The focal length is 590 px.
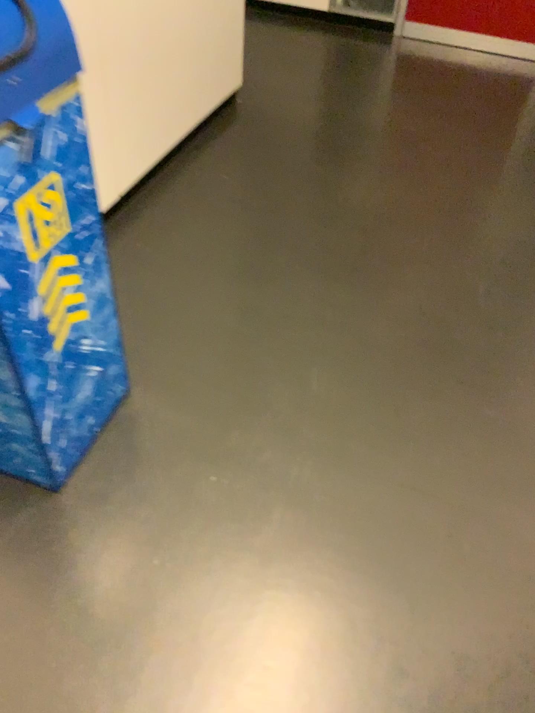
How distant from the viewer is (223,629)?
127cm

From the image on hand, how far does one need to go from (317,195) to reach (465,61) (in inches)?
84.0

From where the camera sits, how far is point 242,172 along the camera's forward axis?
2.68m

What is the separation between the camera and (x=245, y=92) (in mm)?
3336

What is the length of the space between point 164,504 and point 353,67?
317 centimetres

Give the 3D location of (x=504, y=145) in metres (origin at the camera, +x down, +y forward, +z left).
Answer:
(-1.04, 3.03, -1.21)

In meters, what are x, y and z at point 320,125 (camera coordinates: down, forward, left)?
(-1.16, 3.07, -0.28)

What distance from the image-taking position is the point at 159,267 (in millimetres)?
2145

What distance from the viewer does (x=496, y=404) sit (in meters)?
1.78

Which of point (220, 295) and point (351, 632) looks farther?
point (220, 295)

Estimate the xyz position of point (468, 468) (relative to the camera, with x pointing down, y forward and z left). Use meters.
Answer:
(0.32, 1.60, -0.54)

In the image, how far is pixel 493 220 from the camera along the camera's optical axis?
99.5 inches

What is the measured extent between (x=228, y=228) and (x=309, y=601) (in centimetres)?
148

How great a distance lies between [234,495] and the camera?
4.92 feet

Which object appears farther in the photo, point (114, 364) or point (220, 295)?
point (220, 295)

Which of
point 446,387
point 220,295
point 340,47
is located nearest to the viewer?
point 446,387

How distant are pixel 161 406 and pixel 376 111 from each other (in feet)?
7.54

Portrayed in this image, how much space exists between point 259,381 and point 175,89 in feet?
4.68

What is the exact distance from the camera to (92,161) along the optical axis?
210 centimetres

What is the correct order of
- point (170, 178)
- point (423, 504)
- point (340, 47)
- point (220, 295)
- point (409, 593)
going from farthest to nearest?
point (340, 47) > point (170, 178) > point (220, 295) > point (423, 504) > point (409, 593)

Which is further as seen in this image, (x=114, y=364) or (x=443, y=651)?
(x=114, y=364)

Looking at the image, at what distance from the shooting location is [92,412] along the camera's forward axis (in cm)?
153

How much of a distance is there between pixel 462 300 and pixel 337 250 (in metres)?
0.50
